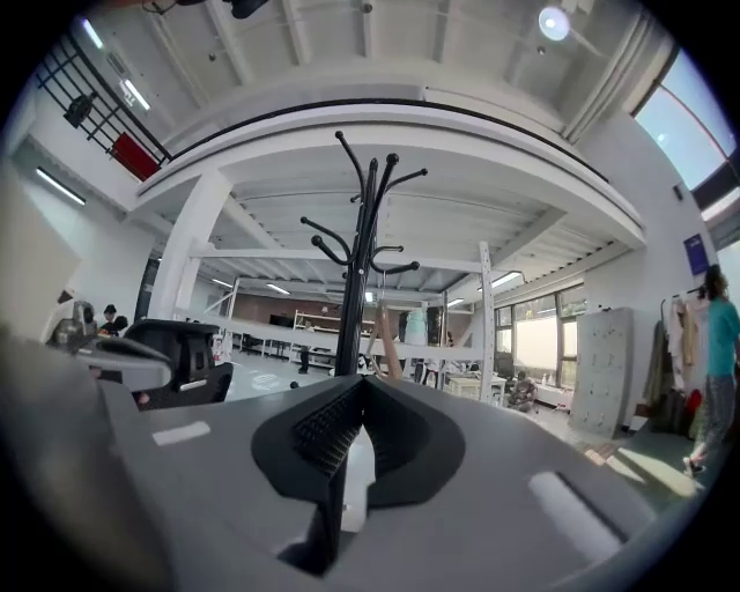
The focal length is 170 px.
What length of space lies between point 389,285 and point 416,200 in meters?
1.03

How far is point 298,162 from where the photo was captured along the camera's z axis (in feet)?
3.44

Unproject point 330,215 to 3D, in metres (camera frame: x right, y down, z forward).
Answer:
(-0.504, -0.956, 2.074)

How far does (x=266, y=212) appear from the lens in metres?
2.04

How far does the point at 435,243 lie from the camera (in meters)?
2.46

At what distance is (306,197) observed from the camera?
5.759 feet

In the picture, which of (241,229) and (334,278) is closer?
(334,278)

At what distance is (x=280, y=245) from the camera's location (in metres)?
2.98

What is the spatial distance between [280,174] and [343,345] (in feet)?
4.80

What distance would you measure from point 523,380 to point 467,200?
3494 millimetres

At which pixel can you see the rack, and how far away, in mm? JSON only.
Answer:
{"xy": [360, 288], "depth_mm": 387}

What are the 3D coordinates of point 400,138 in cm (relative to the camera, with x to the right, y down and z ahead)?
(19.8, -99.1, 90.6)

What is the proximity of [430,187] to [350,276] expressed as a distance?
1.60m

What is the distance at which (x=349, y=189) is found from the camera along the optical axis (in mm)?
1628

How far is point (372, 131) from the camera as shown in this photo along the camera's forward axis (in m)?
0.93

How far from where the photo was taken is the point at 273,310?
486.7 cm

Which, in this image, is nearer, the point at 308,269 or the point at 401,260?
the point at 401,260

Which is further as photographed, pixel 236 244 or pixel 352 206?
pixel 236 244
